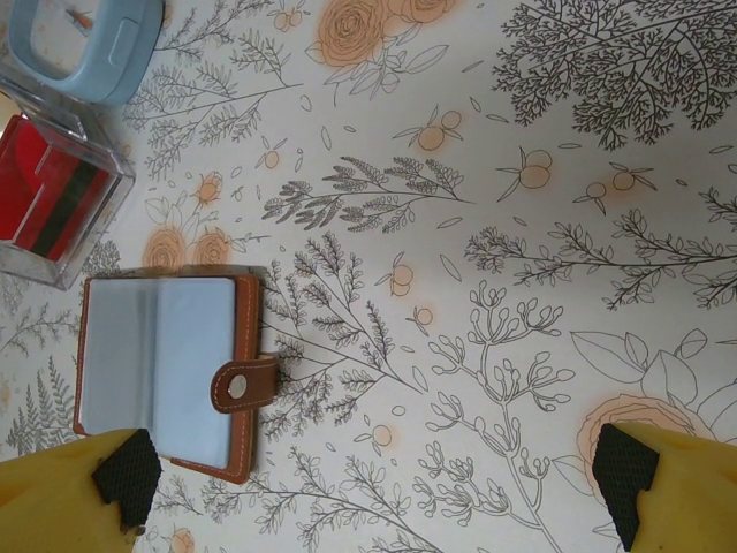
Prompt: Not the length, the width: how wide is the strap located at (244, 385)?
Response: 0.023 m

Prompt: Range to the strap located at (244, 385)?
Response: 0.198 m

